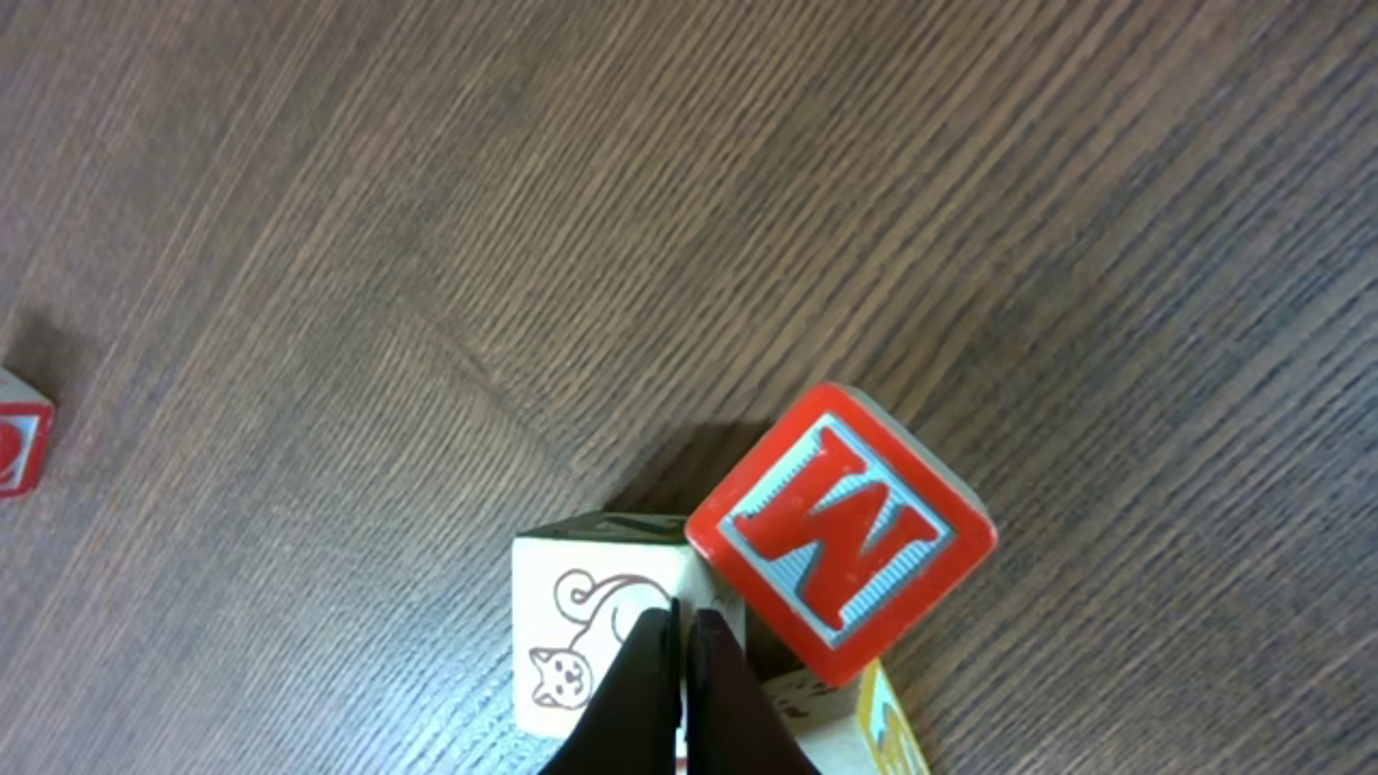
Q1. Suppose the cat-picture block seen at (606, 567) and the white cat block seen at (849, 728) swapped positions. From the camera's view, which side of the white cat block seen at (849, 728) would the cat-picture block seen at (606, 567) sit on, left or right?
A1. right

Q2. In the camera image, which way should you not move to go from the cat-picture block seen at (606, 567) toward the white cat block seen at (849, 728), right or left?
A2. left

